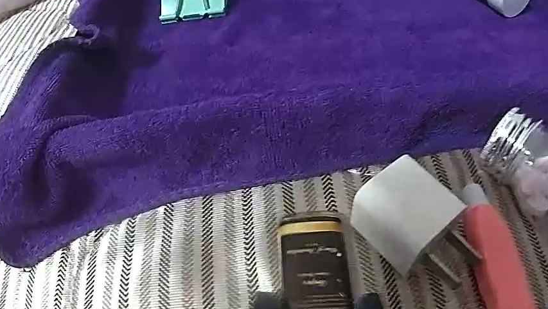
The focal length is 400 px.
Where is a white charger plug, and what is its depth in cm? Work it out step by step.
Position in the image: (403, 217)
Edge pixels: (387, 259), (452, 193)
Apparent size = √((452 − 387)² + (259 − 193)²) = 93 px
Physical size ≈ 3.0 cm
Depth = focal length × physical size ÷ apparent size = 400 × 3.0 ÷ 93 = 12.9 cm
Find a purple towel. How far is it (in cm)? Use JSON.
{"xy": [323, 66], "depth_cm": 18.9}
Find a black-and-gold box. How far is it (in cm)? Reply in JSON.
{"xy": [320, 272], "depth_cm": 12.4}
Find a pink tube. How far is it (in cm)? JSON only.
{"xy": [506, 304], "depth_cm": 11.7}
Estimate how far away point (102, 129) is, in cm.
12.2
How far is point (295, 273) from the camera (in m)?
0.124
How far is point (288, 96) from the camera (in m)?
0.129
